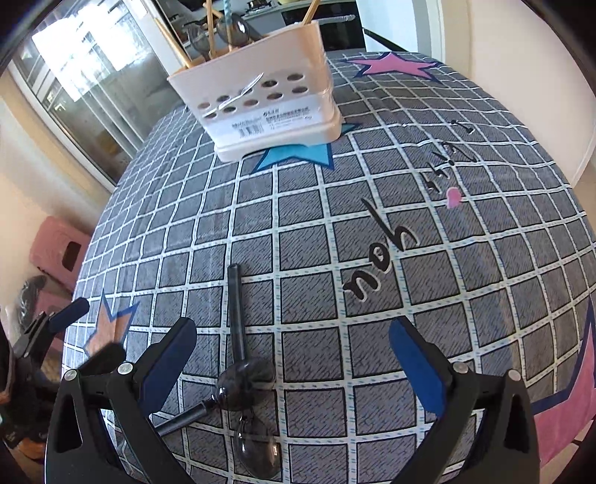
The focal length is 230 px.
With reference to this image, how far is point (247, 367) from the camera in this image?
0.459 feet

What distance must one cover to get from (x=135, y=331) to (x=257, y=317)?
141 millimetres

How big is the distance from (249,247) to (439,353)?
0.508ft

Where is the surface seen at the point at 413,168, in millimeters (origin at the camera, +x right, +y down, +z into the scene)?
(111, -79, 177)

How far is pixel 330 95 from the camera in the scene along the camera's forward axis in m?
0.187

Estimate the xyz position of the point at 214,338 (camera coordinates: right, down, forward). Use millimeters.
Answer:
(-58, 63, 157)

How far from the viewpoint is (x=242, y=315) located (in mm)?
159

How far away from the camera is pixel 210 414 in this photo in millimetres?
129

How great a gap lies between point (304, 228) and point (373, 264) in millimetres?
60

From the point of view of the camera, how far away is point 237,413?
12.6cm

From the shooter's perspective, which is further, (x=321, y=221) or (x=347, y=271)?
(x=321, y=221)

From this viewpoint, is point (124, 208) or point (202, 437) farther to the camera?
point (124, 208)

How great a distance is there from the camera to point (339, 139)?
223 millimetres

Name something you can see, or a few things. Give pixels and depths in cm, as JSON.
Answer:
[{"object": "cream plastic utensil caddy", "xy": [268, 108], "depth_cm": 19.2}, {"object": "grey checked cloth", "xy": [305, 239], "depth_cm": 17.5}]

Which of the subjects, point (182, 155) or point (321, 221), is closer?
point (321, 221)

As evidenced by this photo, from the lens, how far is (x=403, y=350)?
8.5 centimetres

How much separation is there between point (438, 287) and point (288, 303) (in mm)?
104

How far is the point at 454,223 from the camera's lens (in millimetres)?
143
